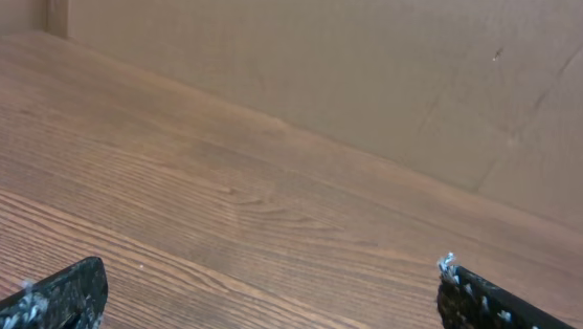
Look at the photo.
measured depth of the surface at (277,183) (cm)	44.7
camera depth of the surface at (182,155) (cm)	42.9
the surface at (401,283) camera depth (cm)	36.7
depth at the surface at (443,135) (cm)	60.1
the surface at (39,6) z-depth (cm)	59.9
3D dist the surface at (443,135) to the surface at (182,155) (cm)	44.0
